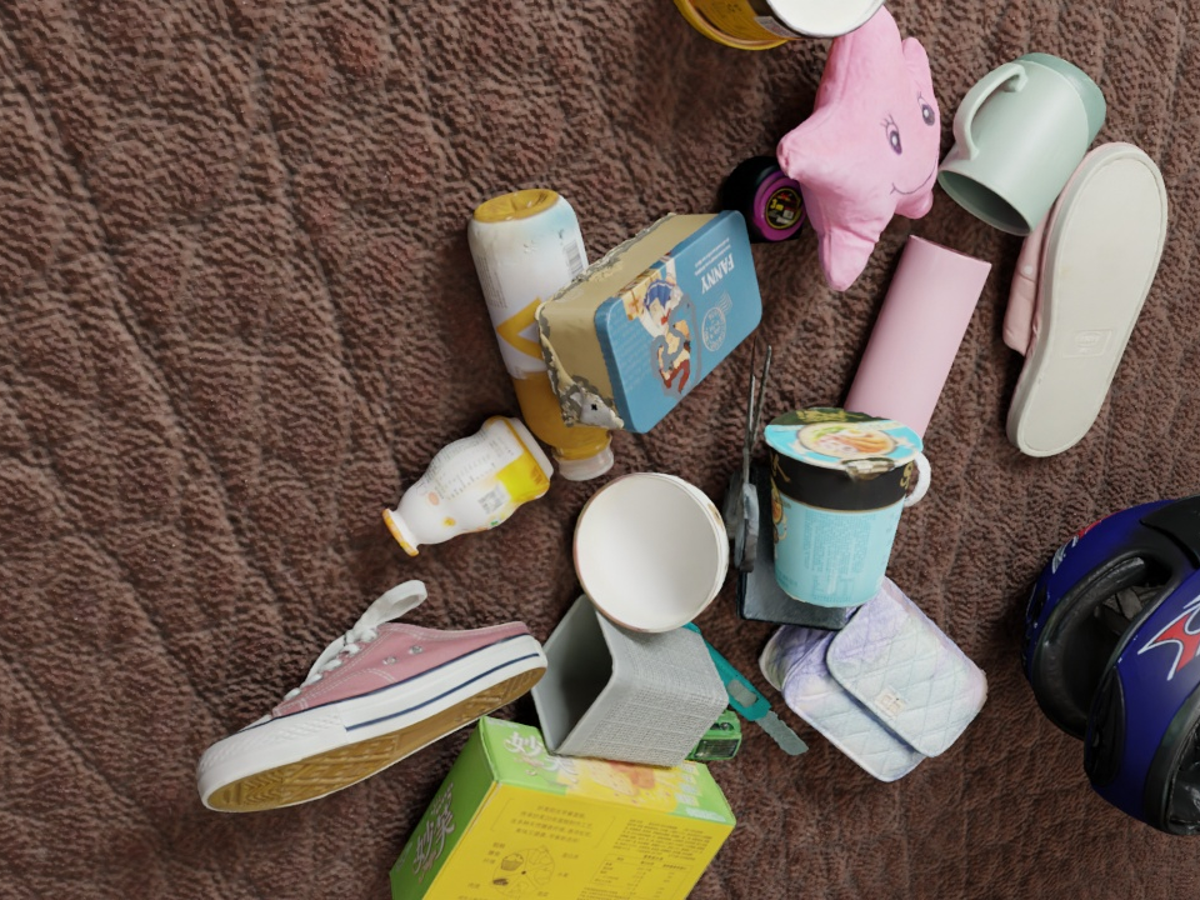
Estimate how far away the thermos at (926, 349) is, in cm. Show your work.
Edges: (953, 250), (886, 419)
True span across the view ≈ 13.7 cm
Span in pixels = sqrt((953 - 886)^2 + (419 - 250)^2) = 182 px
Focal length ≈ 1150 px
Distance from the camera = focal length * true span / span in pixels = 1150 * 13.7 / 182 = 86.6 cm
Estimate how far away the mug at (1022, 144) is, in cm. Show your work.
Edges: (1068, 61), (970, 214)
True span across the view ≈ 12.9 cm
Span in pixels = sqrt((1068 - 970)^2 + (214 - 61)^2) = 182 px
Distance from the camera = focal length * true span / span in pixels = 1150 * 12.9 / 182 = 81.5 cm
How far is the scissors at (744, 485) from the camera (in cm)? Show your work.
Edges: (764, 347), (748, 570)
True span across the view ≈ 16.0 cm
Span in pixels = sqrt((764 - 748)^2 + (570 - 347)^2) = 224 px
Distance from the camera = focal length * true span / span in pixels = 1150 * 16.0 / 224 = 82.1 cm
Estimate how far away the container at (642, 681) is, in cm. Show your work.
Edges: (530, 693), (727, 693)
True span across the view ≈ 14.6 cm
Span in pixels = 727 - 530 = 197 px
Distance from the camera = focal length * true span / span in pixels = 1150 * 14.6 / 197 = 85.2 cm
